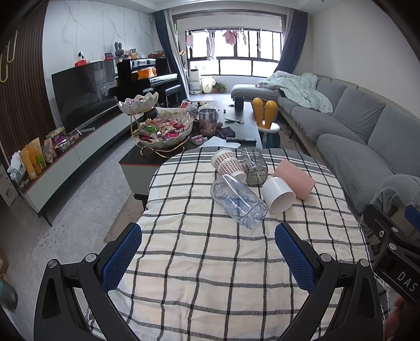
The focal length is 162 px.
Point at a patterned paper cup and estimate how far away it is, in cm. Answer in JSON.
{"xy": [227, 164], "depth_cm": 40.6}
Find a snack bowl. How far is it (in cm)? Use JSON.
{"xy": [164, 131], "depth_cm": 72.2}
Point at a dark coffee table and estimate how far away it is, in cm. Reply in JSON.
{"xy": [236, 123], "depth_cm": 102.1}
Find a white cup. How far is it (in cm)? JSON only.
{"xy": [277, 194], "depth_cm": 31.0}
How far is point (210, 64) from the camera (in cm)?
378.0
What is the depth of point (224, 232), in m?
0.319
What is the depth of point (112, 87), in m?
1.702
